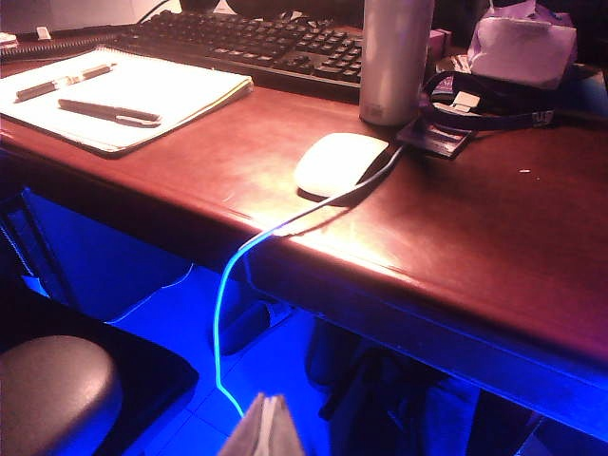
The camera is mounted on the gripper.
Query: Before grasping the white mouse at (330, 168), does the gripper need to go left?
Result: No
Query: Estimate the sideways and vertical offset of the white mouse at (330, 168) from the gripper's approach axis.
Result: It's 2.2 centimeters right and 5.3 centimeters down in the gripper's frame.
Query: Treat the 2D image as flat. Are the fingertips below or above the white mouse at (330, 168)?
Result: In the 2D image, the fingertips are below the white mouse at (330, 168).
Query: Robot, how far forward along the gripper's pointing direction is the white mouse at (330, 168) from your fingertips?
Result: Close to 28.0 centimeters.
